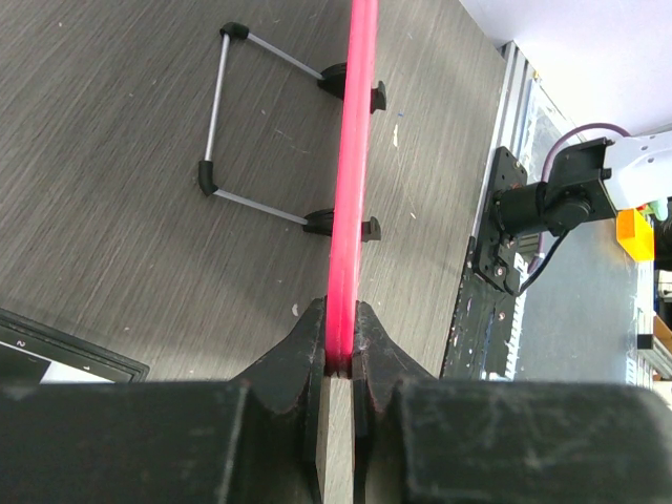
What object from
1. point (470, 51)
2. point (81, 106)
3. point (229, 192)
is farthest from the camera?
point (470, 51)

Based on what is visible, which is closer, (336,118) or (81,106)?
(81,106)

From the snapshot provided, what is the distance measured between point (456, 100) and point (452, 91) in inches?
0.48

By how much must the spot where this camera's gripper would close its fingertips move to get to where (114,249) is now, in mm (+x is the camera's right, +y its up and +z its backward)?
(-145, 21, -150)

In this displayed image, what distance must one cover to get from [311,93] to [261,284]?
19.0cm

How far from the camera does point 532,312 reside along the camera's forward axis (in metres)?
0.612

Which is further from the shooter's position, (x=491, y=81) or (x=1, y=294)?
(x=491, y=81)

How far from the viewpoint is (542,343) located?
2.015 feet

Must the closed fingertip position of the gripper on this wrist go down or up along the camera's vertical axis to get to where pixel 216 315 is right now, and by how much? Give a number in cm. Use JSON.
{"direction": "down", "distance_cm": 2.8}

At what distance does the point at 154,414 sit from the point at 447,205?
526 millimetres

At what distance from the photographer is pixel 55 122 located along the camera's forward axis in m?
0.289

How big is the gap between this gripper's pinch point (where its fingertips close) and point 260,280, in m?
0.222

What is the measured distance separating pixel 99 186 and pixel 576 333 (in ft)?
2.206

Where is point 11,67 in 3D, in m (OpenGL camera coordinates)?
(-0.198, 0.113, -0.279)

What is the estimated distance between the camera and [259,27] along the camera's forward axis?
1.324 ft

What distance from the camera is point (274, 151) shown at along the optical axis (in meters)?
0.392

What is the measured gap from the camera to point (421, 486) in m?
0.029

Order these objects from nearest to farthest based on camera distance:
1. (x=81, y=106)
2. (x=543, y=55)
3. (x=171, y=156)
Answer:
(x=81, y=106), (x=171, y=156), (x=543, y=55)

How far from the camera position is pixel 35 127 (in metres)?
0.282

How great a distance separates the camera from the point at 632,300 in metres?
0.849

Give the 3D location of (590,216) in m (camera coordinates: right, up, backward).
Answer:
(0.281, 0.039, -0.492)

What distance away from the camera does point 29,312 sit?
0.264 metres

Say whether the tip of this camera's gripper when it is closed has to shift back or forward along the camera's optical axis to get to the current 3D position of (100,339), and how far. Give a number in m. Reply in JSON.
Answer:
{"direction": "forward", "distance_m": 0.135}

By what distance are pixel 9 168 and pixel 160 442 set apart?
0.306 metres

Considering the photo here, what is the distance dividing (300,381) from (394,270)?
0.385 metres

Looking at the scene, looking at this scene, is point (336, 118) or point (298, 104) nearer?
point (298, 104)

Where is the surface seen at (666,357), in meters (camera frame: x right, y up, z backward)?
(0.626, -0.200, -0.837)
